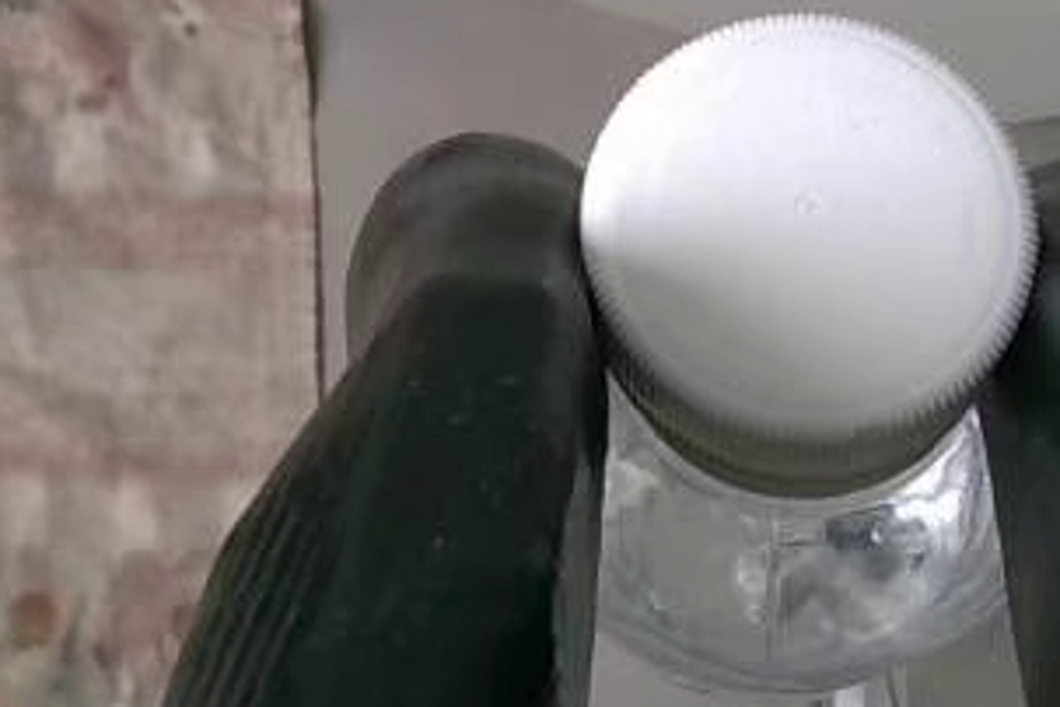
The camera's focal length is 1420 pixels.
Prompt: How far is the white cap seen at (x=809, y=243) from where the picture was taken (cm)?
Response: Looks like 8.2 centimeters.

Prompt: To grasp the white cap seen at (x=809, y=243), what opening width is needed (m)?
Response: Around 0.027 meters across.

